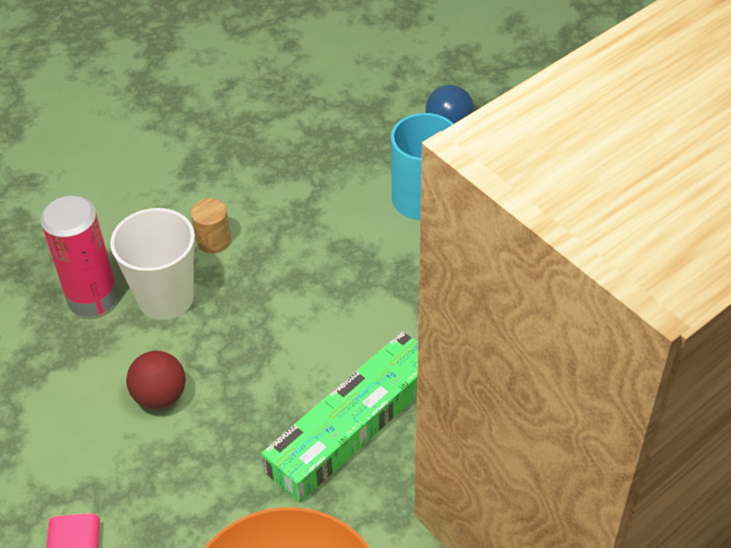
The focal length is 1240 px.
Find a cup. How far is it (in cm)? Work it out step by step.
Location: (156, 248)
Endpoints: (152, 208), (152, 317)
Size in pixels = 317 - 208 = 109 px
Real size ≈ 11.2 cm
Depth = focal length * real size / size in pixels = 1240 * 11.2 / 109 = 127.4 cm
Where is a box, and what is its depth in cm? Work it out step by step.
Location: (344, 419)
Endpoints: (329, 395), (369, 439)
Size in pixels = sqrt((369 - 329)^2 + (439 - 395)^2) = 59 px
Real size ≈ 5.6 cm
Depth = focal length * real size / size in pixels = 1240 * 5.6 / 59 = 117.7 cm
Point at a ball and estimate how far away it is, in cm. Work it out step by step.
Location: (155, 380)
Endpoints: (126, 380), (185, 380)
Size in pixels = 185 - 126 = 59 px
Real size ≈ 5.5 cm
Depth = focal length * real size / size in pixels = 1240 * 5.5 / 59 = 115.6 cm
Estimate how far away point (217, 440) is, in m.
1.182
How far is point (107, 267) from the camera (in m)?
1.247
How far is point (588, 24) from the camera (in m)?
1.568
